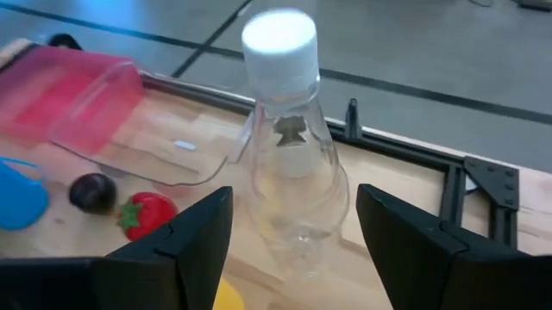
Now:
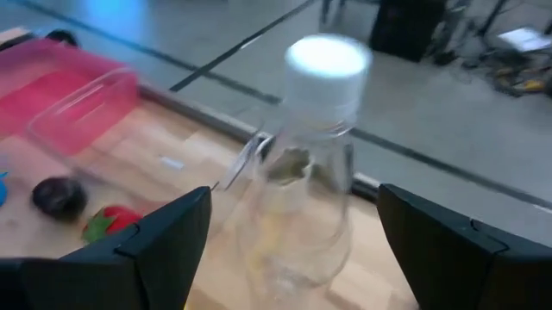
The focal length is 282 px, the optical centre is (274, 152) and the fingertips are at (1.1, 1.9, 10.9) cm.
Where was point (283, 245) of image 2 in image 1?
[286, 205]
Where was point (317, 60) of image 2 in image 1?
[268, 39]
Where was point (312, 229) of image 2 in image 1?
[312, 186]
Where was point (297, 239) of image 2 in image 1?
[298, 197]
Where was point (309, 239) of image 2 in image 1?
[311, 195]
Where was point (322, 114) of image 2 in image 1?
[284, 87]
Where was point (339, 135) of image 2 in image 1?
[310, 100]
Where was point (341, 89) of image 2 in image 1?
[289, 63]
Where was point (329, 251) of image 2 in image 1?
[330, 202]
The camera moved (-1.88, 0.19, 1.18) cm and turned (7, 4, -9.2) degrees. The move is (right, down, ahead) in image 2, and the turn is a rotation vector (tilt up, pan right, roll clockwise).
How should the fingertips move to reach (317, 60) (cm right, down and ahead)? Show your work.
Match in image 1: (268, 39)
Lens distortion: small
Without the rotation = (268, 39) rotated by (-7, -4, 9.2) degrees = (264, 76)
Parallax in x = 264 - 317 = -53 px
Pixels from centre = 264 - 274 = -10 px
Depth = (focal length × move right - pixels from centre × move ahead) / parallax = (282 × (-1.88) - (-10) × 1.18) / (-53) = (-530.16 - (-11.8)) / (-53) = -518.36 / (-53) = 9.8 cm
Right of the camera = (x - centre x) × depth / focal length = (317 - 274) × 9.8 / 282 = 1.5 cm
Down from the camera = (y - centre y) × depth / focal length = (60 - 152) × 9.8 / 282 = -3.2 cm
From the fingertips = (right, down, depth) - fingertips = (1.5, -3.2, 9.8) - (1.1, 1.9, 10.9) = (0.4, -5.1, -1.1) cm
Between the fingers? no
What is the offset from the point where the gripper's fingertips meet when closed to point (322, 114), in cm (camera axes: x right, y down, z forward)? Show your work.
Match in image 1: (284, 87)
Lens distortion: small
Without the rotation = (284, 87) rotated by (-7, -4, 9.2) degrees = (272, 123)
Parallax in x = 272 - 322 = -50 px
Pixels from centre = 272 - 274 = -2 px
Depth = (focal length × move right - pixels from centre × move ahead) / parallax = (282 × (-1.88) - (-2) × 1.18) / (-50) = (-530.16 - (-2.36)) / (-50) = -527.8 / (-50) = 10.6 cm
Right of the camera = (x - centre x) × depth / focal length = (322 - 274) × 10.6 / 282 = 1.8 cm
Down from the camera = (y - centre y) × depth / focal length = (114 - 152) × 10.6 / 282 = -1.4 cm
From the fingertips = (right, down, depth) - fingertips = (1.8, -1.4, 10.6) - (1.1, 1.9, 10.9) = (0.7, -3.3, -0.3) cm
Between the fingers? no
